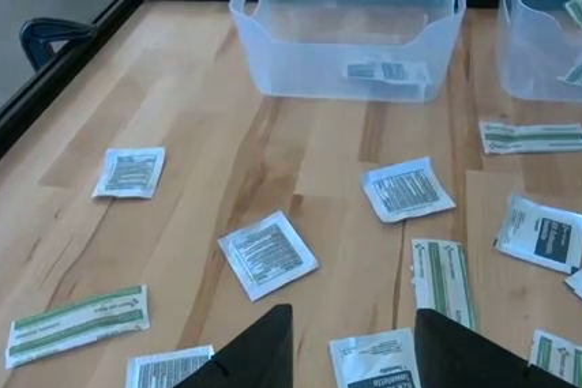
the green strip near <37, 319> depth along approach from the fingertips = 0.157 metres
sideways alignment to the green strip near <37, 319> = Left 0.195 metres
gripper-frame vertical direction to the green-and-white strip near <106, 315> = Down
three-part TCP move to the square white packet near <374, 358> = Right 0.022 metres, down 0.093 metres, forward 0.124 metres
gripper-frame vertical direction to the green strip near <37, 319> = Down
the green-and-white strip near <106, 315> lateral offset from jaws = Left 0.148 metres
